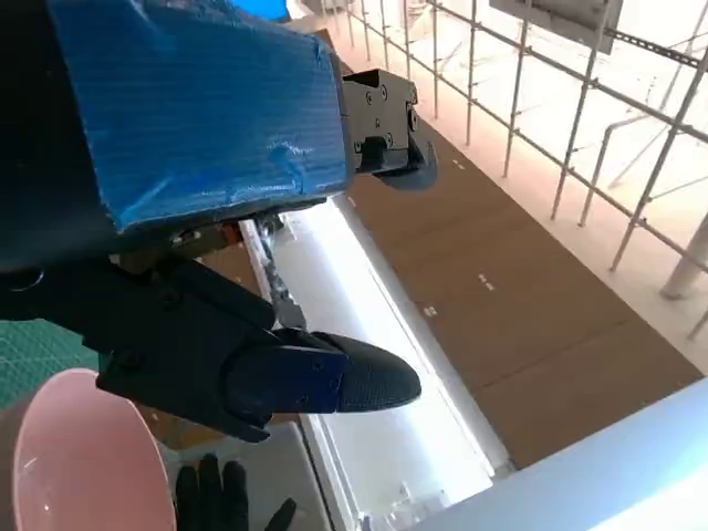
farther one between the spot at (394,225) and the spot at (465,95): the spot at (465,95)
the spot at (509,419) z distance from camera: 184 centimeters
estimated depth of the spot at (534,180): 318 centimeters
the spot at (518,41) distance from lens: 305 centimeters
